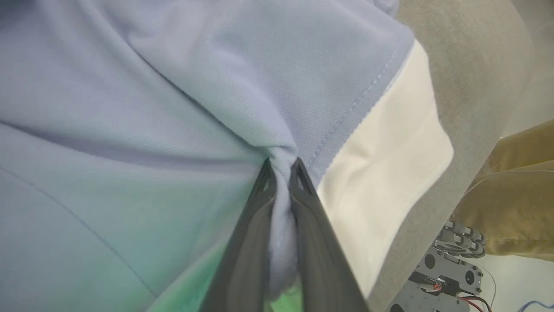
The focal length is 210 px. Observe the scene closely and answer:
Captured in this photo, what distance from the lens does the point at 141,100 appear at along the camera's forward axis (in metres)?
0.11

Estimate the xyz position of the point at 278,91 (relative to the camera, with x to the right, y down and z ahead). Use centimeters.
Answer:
(0.2, -3.1, 11.4)

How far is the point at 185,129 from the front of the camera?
0.11 m

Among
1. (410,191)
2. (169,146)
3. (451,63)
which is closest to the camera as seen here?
(169,146)

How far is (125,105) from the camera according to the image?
0.345ft

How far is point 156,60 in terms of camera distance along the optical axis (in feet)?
0.35

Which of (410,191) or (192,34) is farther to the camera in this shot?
(410,191)

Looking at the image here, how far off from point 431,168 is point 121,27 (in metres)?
0.21

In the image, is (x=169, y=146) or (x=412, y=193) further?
(x=412, y=193)

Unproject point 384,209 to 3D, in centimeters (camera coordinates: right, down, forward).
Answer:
(6.8, 3.8, 13.1)

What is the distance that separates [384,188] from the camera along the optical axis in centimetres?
13.3

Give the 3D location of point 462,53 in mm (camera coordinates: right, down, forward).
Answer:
(173, -88, 186)

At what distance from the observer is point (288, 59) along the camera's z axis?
113mm

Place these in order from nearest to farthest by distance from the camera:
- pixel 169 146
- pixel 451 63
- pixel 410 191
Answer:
pixel 169 146 → pixel 410 191 → pixel 451 63

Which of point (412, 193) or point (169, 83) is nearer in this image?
point (169, 83)

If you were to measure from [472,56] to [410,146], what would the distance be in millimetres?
137

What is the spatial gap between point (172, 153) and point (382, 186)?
0.12 metres

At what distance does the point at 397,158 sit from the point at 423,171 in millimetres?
24

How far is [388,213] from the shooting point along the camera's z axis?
0.13 metres

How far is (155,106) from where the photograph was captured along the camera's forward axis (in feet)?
0.36

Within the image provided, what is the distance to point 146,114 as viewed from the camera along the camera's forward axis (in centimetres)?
10.8

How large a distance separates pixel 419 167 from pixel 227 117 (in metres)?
0.13
